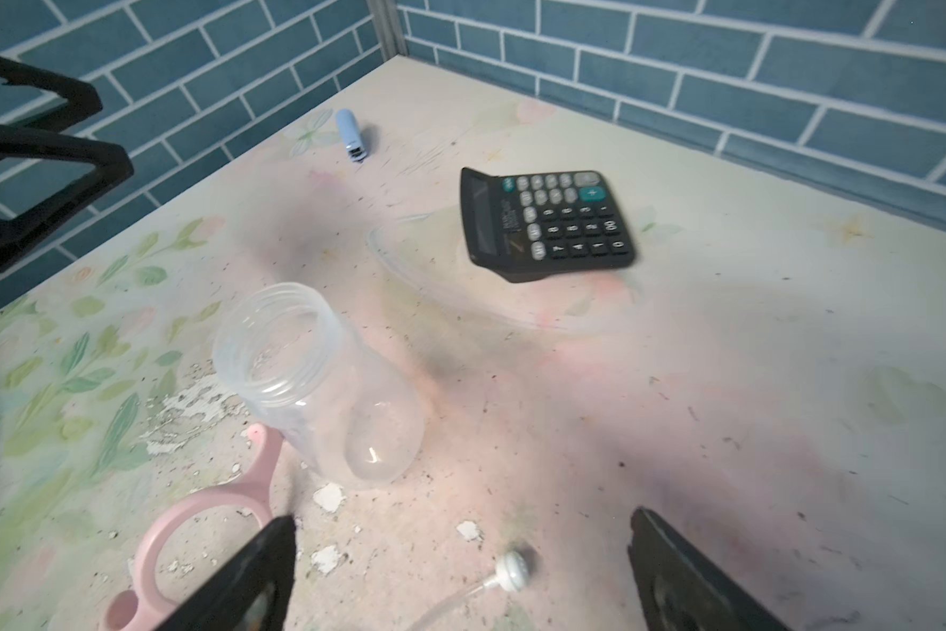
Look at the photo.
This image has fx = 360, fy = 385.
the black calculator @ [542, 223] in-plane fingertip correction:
right: 78 millimetres, then up: 18 millimetres
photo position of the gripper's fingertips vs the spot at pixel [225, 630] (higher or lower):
higher
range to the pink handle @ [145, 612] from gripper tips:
221 millimetres
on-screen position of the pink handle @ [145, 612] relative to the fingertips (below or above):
below
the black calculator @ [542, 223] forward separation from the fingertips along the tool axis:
267 millimetres
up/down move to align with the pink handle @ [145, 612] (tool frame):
down: 132 millimetres
